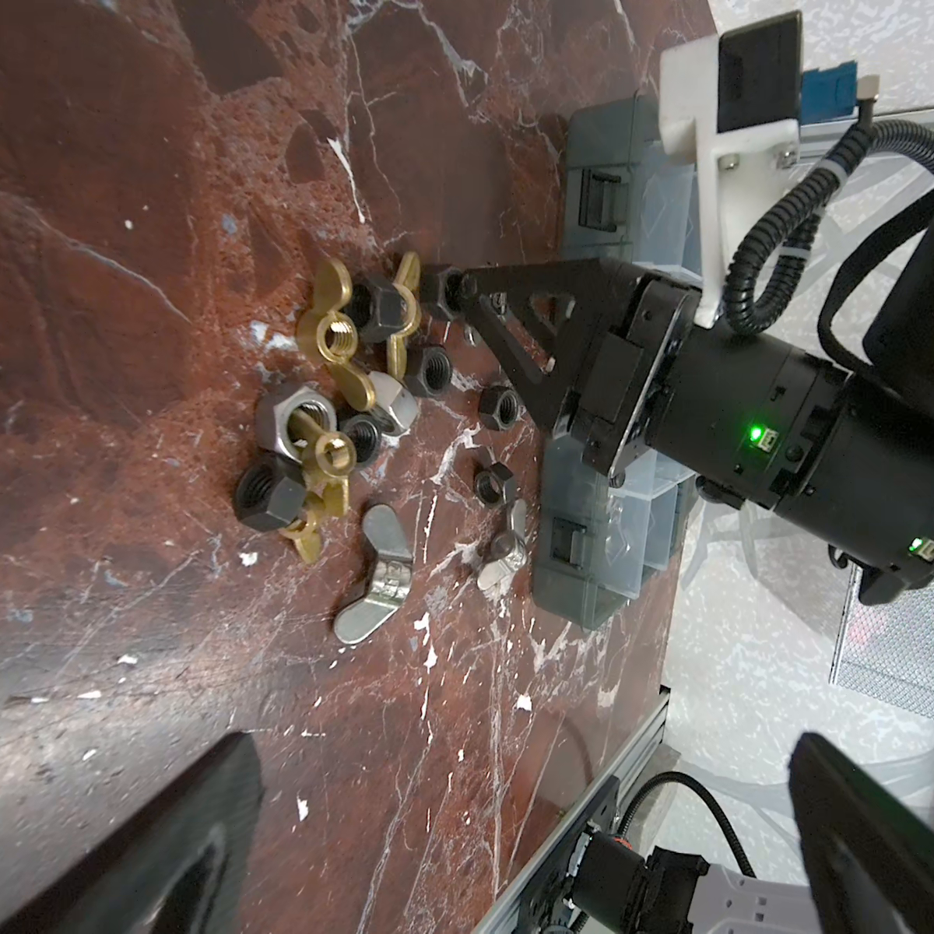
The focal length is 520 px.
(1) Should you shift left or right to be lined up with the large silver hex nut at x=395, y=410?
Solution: For the large silver hex nut at x=395, y=410, it's left.
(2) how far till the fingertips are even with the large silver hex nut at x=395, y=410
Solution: That'd be 122 mm.
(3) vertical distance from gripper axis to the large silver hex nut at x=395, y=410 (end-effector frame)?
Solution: Should be 17 mm up.
